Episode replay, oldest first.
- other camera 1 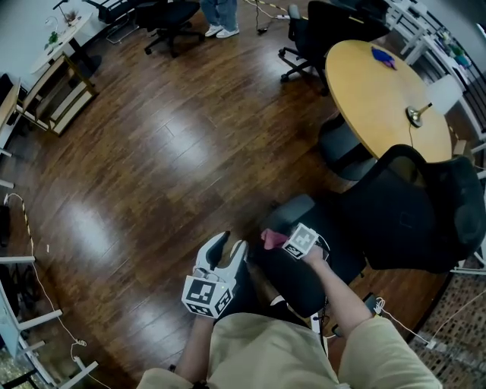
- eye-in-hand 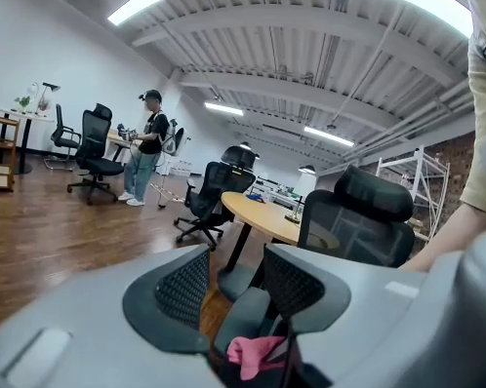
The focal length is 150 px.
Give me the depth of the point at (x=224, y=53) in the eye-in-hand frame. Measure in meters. 2.01 m
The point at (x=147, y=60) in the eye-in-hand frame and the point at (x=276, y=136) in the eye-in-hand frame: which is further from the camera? the point at (x=276, y=136) in the eye-in-hand frame
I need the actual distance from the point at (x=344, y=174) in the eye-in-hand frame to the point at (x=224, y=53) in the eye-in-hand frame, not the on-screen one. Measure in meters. 3.06 m
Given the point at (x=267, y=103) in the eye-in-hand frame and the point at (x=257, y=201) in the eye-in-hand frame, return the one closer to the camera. the point at (x=257, y=201) in the eye-in-hand frame
